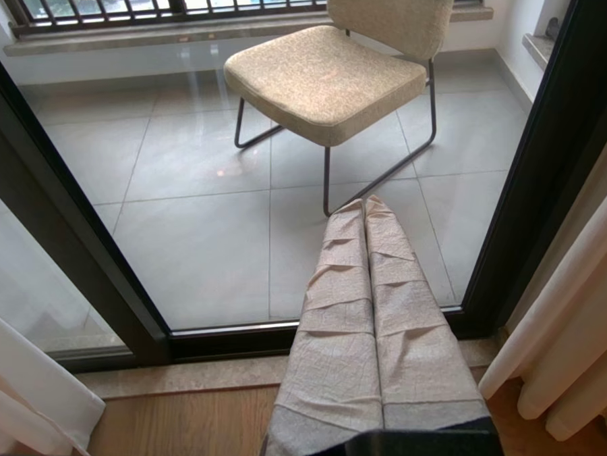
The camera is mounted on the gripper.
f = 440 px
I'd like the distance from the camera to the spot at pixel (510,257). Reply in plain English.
In this image, the depth of the spot at pixel (510,257) is roughly 0.90 m.
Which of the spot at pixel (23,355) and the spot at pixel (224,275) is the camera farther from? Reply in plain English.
Of the two, the spot at pixel (23,355) and the spot at pixel (224,275), the farther is the spot at pixel (224,275).
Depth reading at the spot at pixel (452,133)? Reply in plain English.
The camera depth at the spot at pixel (452,133) is 1.56 m.
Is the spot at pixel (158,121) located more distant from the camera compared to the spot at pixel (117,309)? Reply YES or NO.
YES
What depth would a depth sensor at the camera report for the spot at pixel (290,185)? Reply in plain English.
From the viewpoint of this photo, the spot at pixel (290,185) is 1.49 m away.
